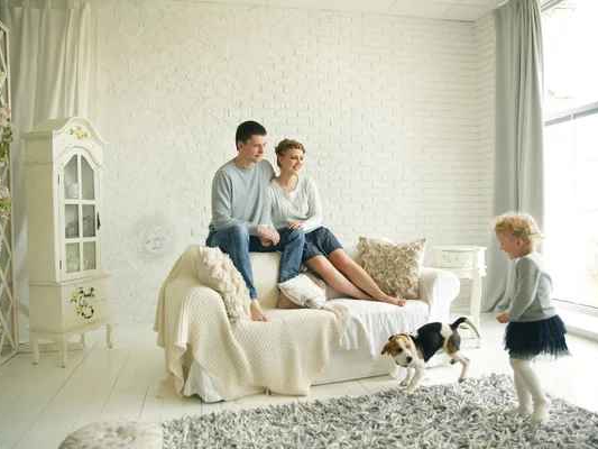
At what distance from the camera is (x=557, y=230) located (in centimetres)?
449

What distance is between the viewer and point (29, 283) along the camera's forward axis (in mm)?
3376

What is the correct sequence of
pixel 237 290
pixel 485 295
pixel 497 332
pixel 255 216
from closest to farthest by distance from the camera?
pixel 237 290, pixel 255 216, pixel 497 332, pixel 485 295

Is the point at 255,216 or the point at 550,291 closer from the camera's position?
the point at 550,291

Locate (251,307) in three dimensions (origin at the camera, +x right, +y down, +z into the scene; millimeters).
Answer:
(-262, 458, 2749)

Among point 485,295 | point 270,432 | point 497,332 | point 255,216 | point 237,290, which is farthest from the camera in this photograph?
point 485,295

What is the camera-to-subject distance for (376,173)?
4.85 m

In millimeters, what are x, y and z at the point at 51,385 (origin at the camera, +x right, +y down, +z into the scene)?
(-1440, 935, 2860)

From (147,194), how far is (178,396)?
219 cm

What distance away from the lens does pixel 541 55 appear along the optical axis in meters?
4.23

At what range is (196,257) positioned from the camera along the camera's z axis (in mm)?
2791

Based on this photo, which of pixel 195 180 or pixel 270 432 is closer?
pixel 270 432

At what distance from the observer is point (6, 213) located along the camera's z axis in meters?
3.02

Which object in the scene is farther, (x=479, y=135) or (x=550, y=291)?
(x=479, y=135)

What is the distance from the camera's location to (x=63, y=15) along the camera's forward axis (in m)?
4.06

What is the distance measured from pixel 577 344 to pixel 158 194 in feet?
11.6

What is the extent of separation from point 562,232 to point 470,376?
220 centimetres

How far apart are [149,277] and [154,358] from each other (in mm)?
1106

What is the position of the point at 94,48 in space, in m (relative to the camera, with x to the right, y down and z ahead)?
(-1.74, -1.49, 4.20)

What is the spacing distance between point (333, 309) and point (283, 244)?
2.06 ft

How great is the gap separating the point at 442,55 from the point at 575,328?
9.34 feet

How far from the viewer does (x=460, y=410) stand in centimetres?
239

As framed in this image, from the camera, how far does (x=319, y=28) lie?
469cm
